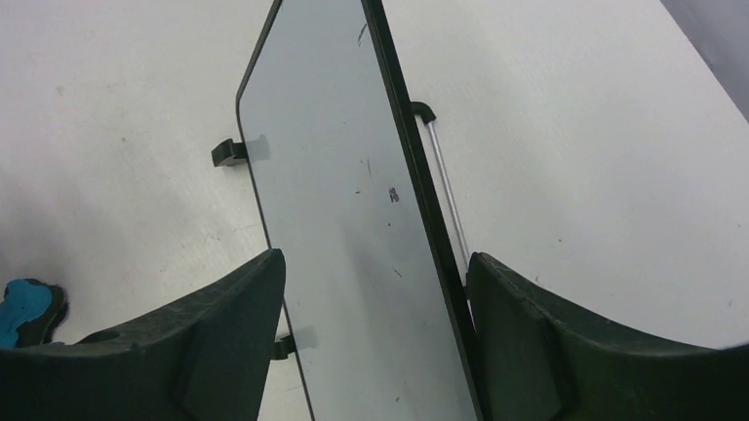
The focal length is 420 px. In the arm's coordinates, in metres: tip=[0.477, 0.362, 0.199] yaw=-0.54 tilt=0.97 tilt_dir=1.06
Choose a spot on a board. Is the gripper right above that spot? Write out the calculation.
Board: pixel (354, 217)
Going straight down, the gripper lands at: (376, 258)
Error right in the image ≈ -0.010 m
Error up in the image ≈ 0.016 m
Image right, in the arm's axes = (cos(yaw), sin(yaw)) = (cos(-0.54), sin(-0.54)) = (0.858, -0.514)
Image up, in the arm's axes = (-sin(yaw), cos(yaw)) = (0.514, 0.858)
Move = error right × image right + error up × image up = -0.010 × (0.858, -0.514) + 0.016 × (0.514, 0.858) = (0.000, 0.019) m
Goal = tip + move = (0.477, 0.362) + (0.000, 0.019) = (0.477, 0.381) m
Length of the move = √(0.000² + 0.019²) = 0.019 m
Lined up (within 0.02 m)? 0.019 < 0.02, so yes
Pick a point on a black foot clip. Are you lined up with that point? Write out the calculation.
Black foot clip: pixel (228, 152)
Going straight down, the gripper lands at: (376, 258)
Error right in the image ≈ -0.118 m
Error up in the image ≈ 0.075 m
Image right, in the arm's axes = (cos(yaw), sin(yaw)) = (cos(-0.54), sin(-0.54)) = (0.858, -0.514)
Image up, in the arm's axes = (-sin(yaw), cos(yaw)) = (0.514, 0.858)
Move = error right × image right + error up × image up = -0.118 × (0.858, -0.514) + 0.075 × (0.514, 0.858) = (-0.063, 0.125) m
Goal = tip + move = (0.477, 0.362) + (-0.063, 0.125) = (0.414, 0.487) m
Length of the move = √((-0.063)² + 0.125²) = 0.140 m
Lined up (within 0.02 m)? 0.140 ≥ 0.02, so no
